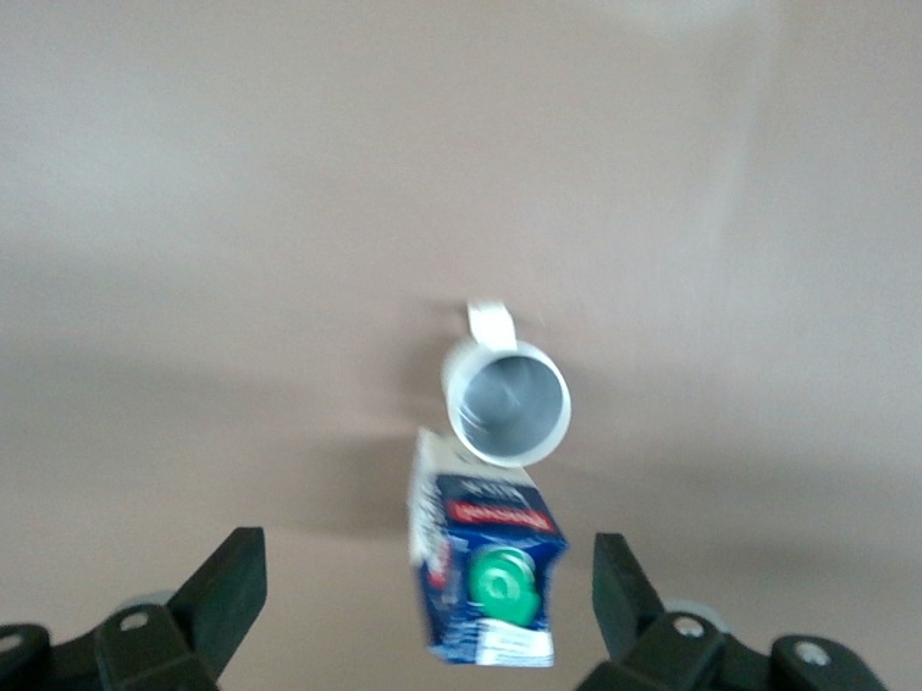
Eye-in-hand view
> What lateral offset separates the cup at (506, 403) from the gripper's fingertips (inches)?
1.8 inches to the right
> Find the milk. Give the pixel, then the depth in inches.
(490, 575), 11.5 inches
